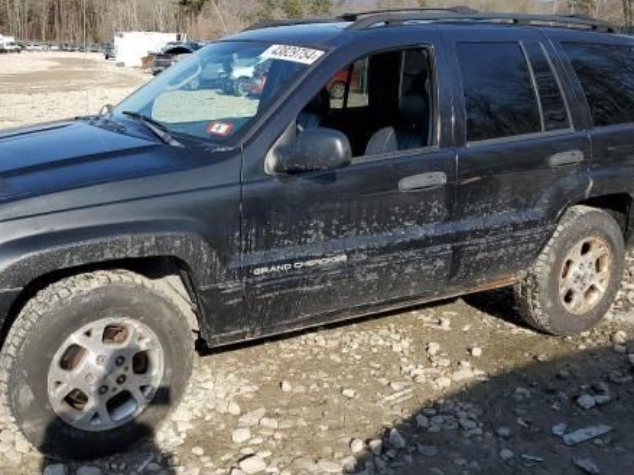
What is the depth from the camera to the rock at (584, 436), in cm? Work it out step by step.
Edge pixels: (563, 441), (610, 426)
Physical span across the view ≈ 24.6 cm
Apparent span = √((610 − 563)² + (441 − 426)²) = 49 px
Focal length ≈ 710 px
Distance from the camera = focal length × physical span ÷ apparent span = 710 × 24.6 ÷ 49 = 356.4 cm
